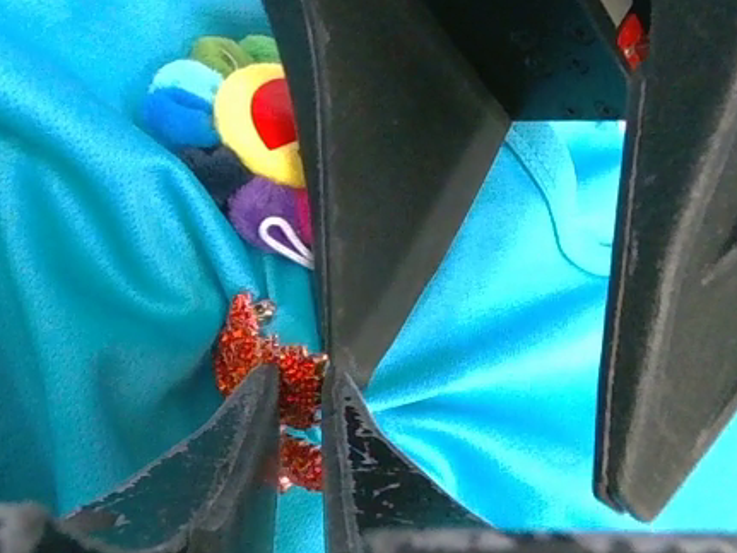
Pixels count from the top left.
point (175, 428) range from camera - 0.154 m
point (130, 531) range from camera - 0.069 m
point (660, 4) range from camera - 0.092 m
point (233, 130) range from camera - 0.167 m
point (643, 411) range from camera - 0.101 m
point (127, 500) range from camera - 0.080 m
